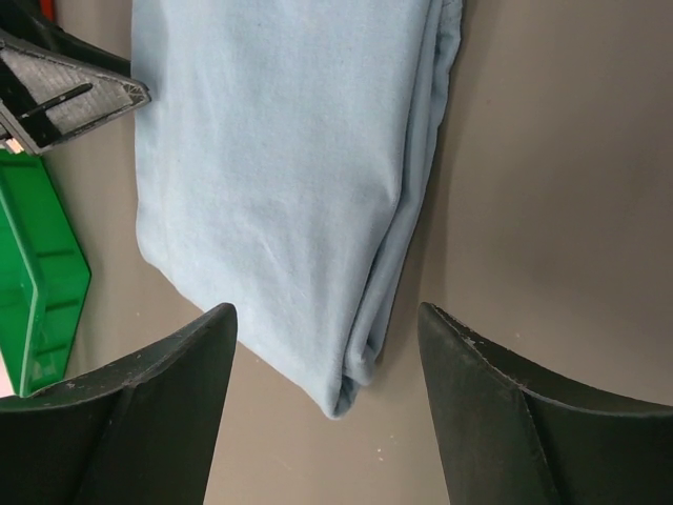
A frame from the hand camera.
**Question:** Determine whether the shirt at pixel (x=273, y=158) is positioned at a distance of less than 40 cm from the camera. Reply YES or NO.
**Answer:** YES.

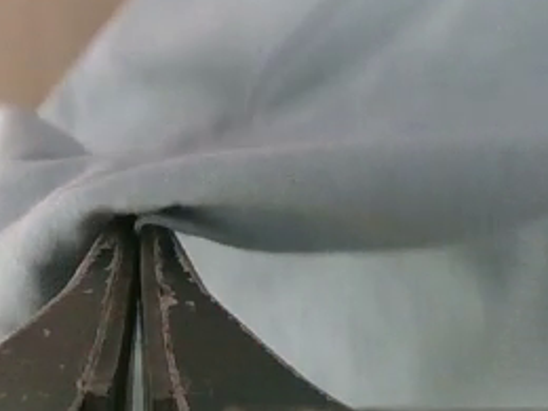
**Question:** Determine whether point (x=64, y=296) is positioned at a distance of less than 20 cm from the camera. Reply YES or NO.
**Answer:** YES.

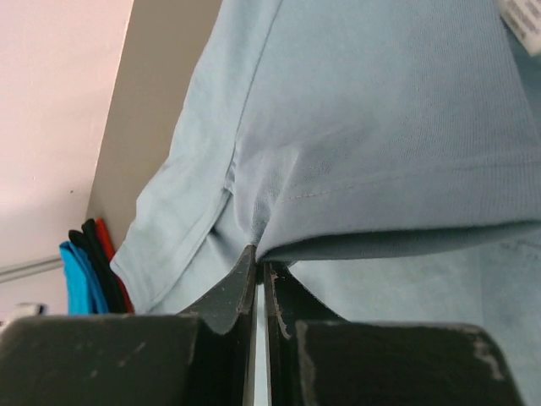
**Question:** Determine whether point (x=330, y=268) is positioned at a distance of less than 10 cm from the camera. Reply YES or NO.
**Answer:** NO.

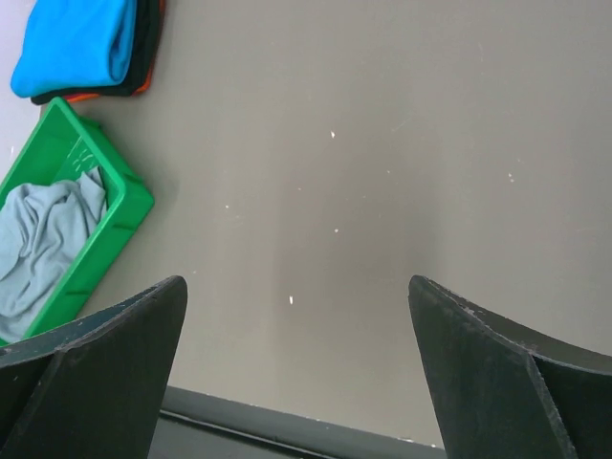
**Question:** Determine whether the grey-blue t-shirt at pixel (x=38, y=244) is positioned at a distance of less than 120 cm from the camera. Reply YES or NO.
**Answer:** YES.

